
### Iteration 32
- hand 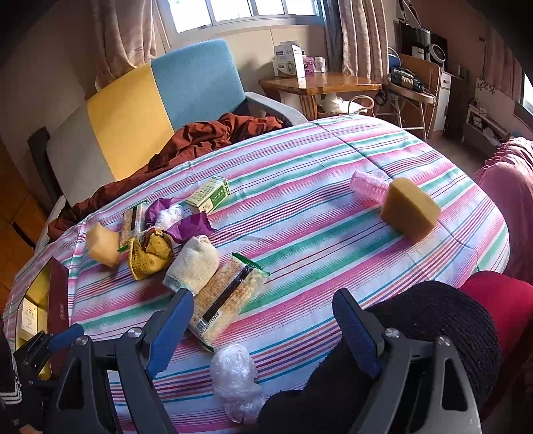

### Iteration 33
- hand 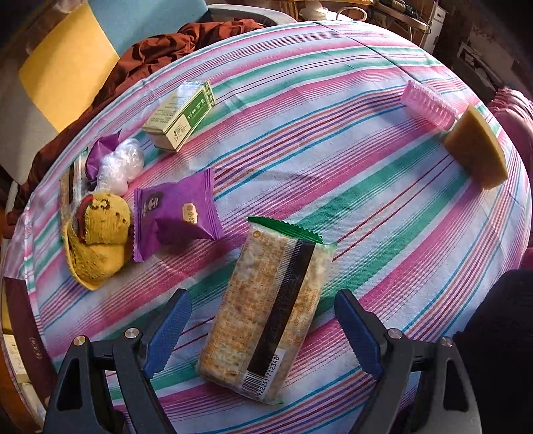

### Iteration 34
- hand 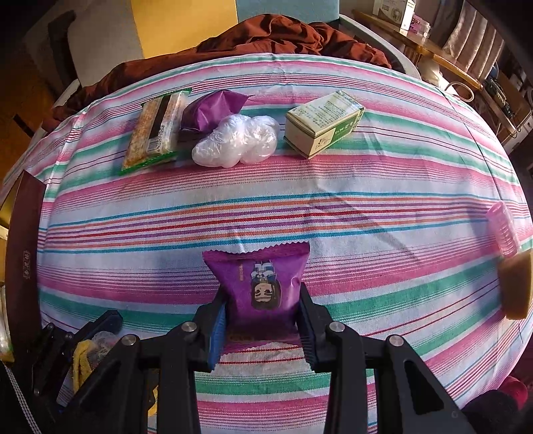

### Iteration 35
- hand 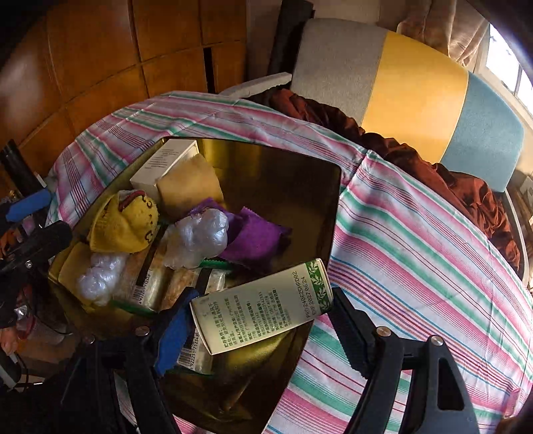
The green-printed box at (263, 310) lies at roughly 89 millimetres from the camera.
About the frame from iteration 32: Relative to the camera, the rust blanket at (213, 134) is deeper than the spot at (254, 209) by 285 millimetres.
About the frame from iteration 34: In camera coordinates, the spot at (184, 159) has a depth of 190 millimetres.
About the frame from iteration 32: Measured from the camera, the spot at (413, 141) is 353 millimetres away.
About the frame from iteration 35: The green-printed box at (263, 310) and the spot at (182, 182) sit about 159 millimetres from each other.
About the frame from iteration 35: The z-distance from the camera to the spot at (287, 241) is 208 millimetres.
